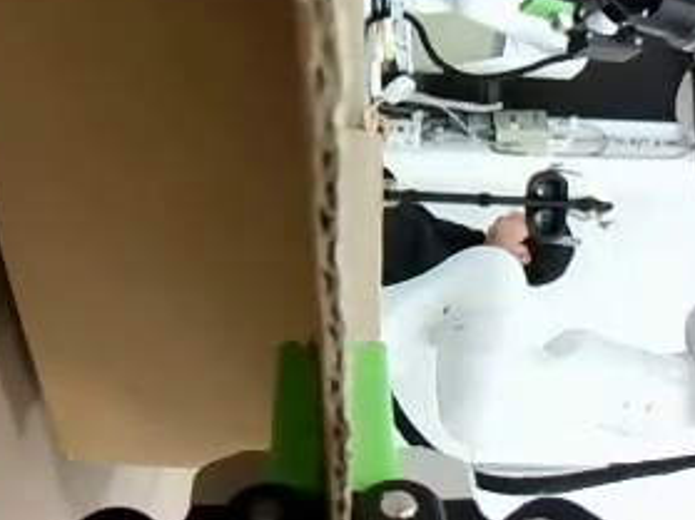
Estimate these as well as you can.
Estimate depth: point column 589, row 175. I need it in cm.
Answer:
529.0 centimetres
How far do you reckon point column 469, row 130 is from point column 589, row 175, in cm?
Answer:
78.5 centimetres
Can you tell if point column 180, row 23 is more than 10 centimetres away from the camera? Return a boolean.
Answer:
true
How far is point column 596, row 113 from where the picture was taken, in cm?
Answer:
541.7 centimetres
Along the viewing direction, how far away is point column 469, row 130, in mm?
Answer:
5473 millimetres
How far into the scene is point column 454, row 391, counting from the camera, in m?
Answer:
0.994 metres
